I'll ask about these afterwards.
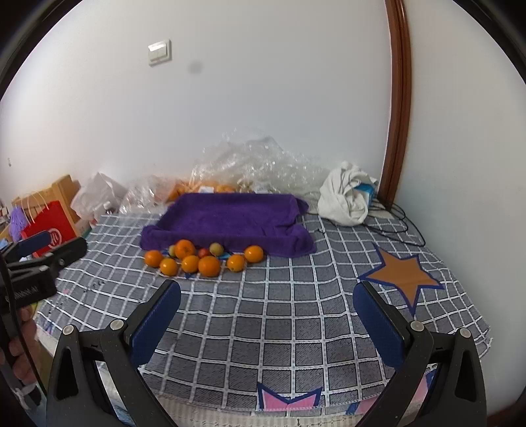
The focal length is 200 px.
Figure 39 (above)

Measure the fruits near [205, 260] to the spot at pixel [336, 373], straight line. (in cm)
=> 28.2 centimetres
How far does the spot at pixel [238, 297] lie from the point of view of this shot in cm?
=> 31.4 centimetres
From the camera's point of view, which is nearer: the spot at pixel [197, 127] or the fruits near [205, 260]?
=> the fruits near [205, 260]
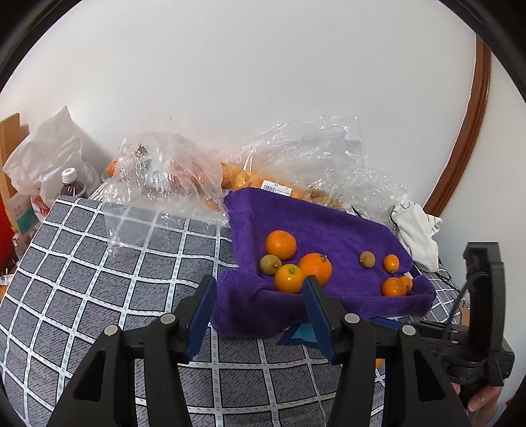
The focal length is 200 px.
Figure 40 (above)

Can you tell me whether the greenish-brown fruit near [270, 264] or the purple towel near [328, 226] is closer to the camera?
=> the greenish-brown fruit
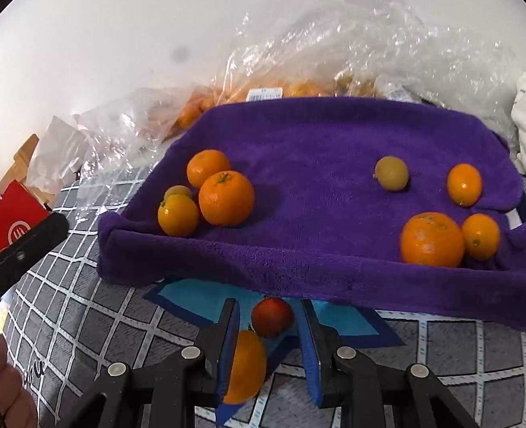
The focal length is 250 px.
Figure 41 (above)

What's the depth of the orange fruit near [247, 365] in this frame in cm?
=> 10.2 centimetres
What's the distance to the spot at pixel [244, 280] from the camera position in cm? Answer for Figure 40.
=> 16.7 centimetres
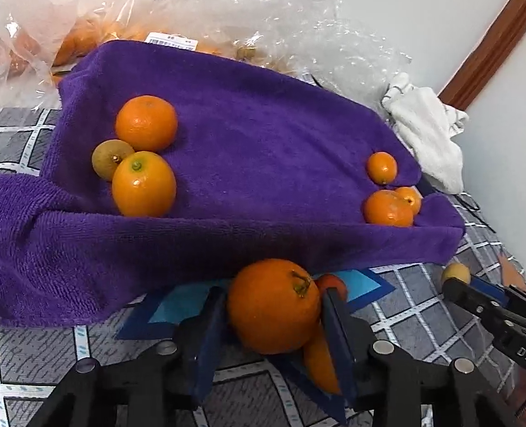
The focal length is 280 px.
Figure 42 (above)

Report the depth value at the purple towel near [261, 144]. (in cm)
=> 22.6 centimetres
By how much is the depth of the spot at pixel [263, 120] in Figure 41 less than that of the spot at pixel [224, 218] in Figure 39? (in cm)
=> 24.7 centimetres
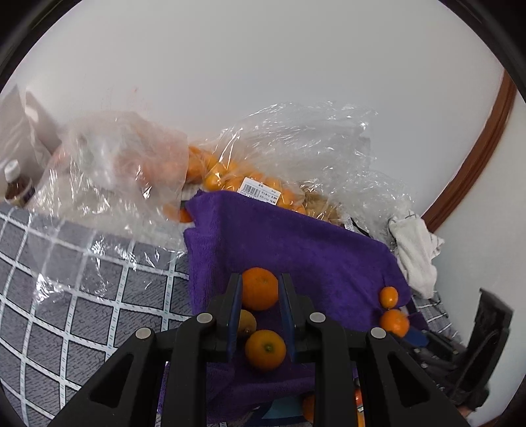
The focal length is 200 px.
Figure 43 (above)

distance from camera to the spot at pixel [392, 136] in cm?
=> 34.0 centimetres
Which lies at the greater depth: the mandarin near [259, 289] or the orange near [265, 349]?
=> the mandarin
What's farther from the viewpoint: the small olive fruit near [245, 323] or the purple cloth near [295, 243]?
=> the purple cloth
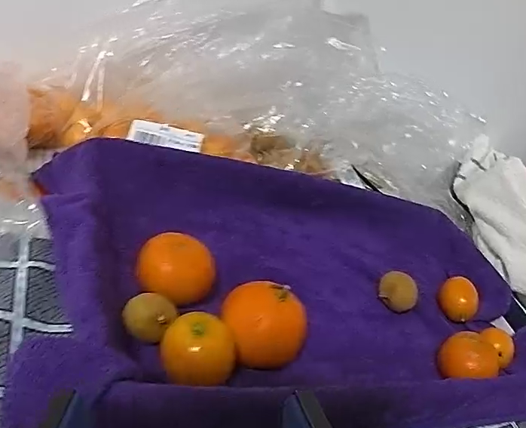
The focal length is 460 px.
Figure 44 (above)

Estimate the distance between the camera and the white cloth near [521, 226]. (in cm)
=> 43.7 centimetres
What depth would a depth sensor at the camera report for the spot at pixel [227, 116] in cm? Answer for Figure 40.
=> 37.0 centimetres
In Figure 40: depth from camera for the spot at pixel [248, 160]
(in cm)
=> 37.9 centimetres
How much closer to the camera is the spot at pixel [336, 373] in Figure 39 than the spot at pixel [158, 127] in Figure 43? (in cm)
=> 3.7 centimetres
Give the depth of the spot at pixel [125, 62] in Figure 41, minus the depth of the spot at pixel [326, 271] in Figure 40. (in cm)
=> 15.9 centimetres
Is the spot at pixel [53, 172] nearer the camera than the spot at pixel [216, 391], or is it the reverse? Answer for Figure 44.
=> the spot at pixel [216, 391]
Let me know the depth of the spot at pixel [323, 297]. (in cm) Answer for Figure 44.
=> 29.3 centimetres
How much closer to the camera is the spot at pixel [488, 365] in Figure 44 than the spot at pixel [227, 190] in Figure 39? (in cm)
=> 37.2 centimetres
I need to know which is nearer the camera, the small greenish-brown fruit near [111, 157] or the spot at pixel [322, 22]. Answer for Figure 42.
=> the small greenish-brown fruit near [111, 157]
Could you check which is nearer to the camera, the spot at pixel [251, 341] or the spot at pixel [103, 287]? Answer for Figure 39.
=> the spot at pixel [251, 341]
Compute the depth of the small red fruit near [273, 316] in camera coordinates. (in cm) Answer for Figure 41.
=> 11.9 centimetres
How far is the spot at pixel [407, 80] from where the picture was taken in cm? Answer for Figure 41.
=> 23.4 centimetres
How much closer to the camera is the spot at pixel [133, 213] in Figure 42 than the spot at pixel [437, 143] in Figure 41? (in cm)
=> 8.7 centimetres
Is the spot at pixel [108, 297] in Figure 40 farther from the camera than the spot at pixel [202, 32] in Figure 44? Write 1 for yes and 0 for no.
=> 0
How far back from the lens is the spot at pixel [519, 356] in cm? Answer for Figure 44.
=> 30.9 centimetres
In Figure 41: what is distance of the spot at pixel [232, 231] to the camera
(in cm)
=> 18.4 centimetres
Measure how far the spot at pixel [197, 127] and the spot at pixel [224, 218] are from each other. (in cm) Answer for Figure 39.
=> 33.9 centimetres
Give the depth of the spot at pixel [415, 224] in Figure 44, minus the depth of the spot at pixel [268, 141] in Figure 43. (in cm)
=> 11.4 centimetres
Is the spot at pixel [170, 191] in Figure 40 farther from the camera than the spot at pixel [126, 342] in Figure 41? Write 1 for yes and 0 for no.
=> 1
